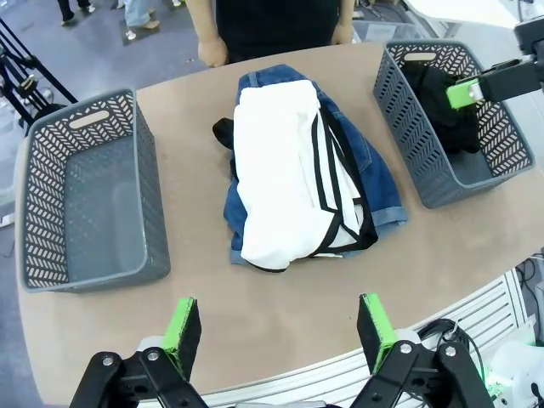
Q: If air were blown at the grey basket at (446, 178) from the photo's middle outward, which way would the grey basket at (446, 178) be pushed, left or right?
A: right
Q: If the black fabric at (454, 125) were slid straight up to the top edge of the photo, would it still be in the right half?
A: yes
